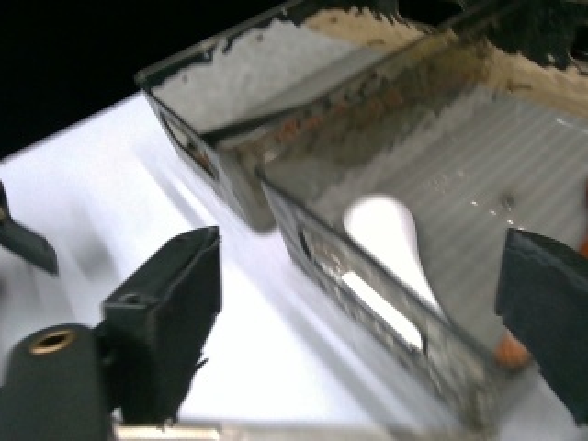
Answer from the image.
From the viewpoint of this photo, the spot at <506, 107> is 315 mm away.
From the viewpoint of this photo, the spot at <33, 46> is 562 mm away.
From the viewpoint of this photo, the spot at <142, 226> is 322 mm away.
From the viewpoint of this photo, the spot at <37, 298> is 296 mm away.
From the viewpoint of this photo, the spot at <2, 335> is 281 mm away.
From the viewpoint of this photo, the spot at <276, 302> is 243 mm away.
